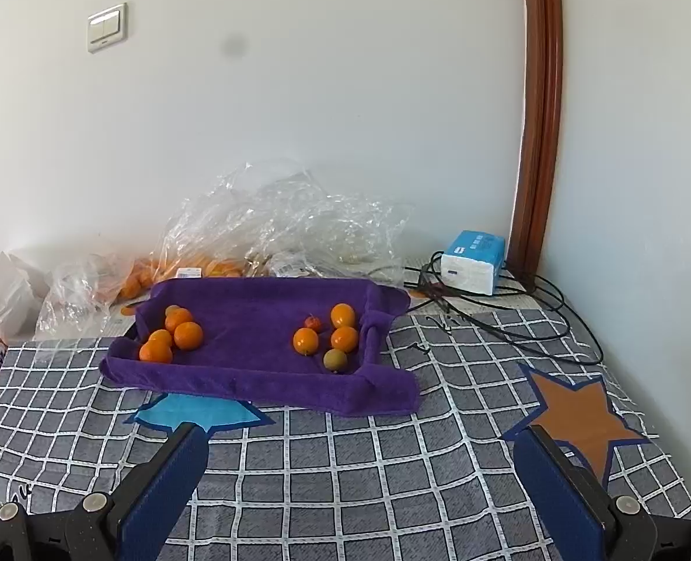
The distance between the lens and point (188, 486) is 8 centimeters.
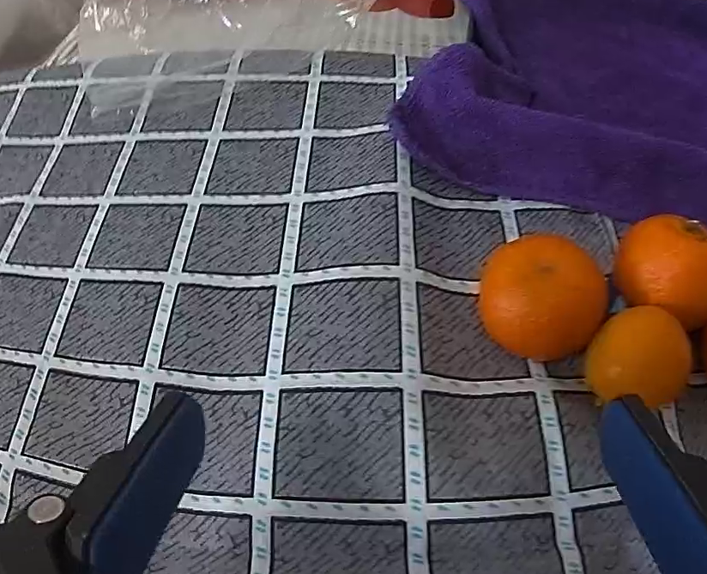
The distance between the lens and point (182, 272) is 18 centimeters.
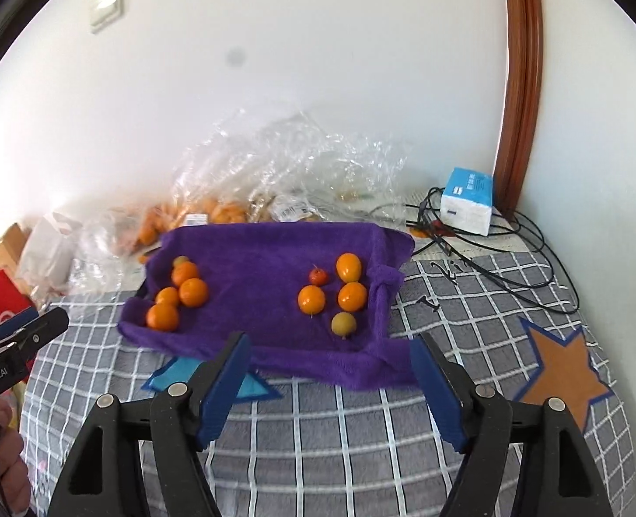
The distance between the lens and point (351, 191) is 46 centimeters.
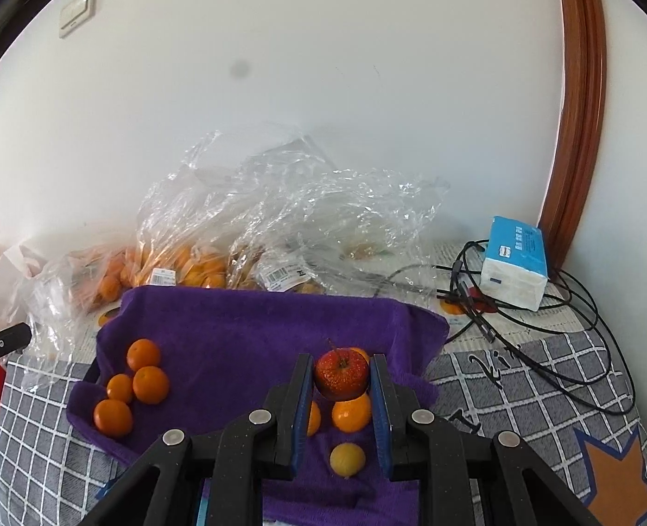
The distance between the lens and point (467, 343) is 27 centimeters.
